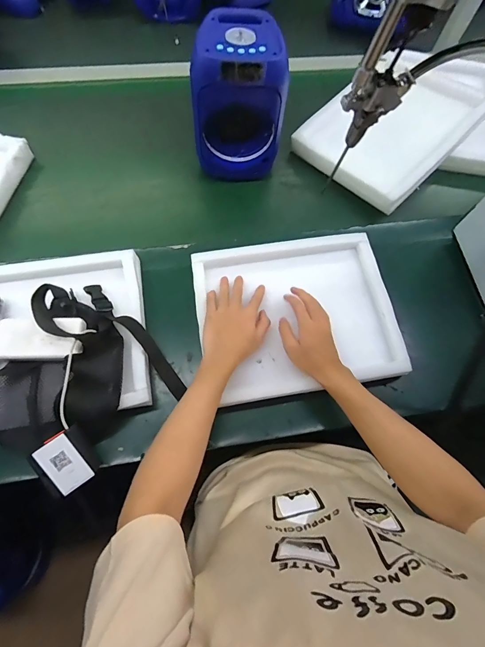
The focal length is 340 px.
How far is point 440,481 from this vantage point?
0.435m

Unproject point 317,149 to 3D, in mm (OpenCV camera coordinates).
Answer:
(169, -390, 772)

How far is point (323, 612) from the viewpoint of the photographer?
253 millimetres

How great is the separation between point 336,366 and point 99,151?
0.729 m

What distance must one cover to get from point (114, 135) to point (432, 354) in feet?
2.817

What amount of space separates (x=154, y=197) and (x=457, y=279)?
717 mm

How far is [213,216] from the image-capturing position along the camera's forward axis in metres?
0.864

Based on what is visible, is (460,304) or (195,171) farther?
(195,171)

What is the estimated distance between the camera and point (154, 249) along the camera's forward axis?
0.691 meters

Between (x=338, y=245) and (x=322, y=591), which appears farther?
(x=338, y=245)

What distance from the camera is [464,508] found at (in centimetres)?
41.2

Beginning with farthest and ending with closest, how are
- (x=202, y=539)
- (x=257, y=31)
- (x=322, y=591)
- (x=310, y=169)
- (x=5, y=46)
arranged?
(x=5, y=46)
(x=310, y=169)
(x=257, y=31)
(x=202, y=539)
(x=322, y=591)

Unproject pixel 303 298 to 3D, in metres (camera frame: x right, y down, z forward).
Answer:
(0.108, -0.043, 0.607)

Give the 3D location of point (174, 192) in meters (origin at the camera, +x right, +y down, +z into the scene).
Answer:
(-0.168, -0.324, 0.850)

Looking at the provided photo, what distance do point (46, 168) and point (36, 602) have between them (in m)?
1.252

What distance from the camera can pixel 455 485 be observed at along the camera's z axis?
428mm

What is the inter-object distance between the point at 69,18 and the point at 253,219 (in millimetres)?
795

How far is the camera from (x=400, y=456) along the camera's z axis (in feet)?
1.543

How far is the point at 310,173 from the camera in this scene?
2.684 ft

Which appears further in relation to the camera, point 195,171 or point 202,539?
point 195,171

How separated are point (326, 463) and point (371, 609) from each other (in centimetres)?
34.2

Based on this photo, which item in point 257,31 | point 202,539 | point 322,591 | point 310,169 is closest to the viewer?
point 322,591

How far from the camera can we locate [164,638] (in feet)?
0.852
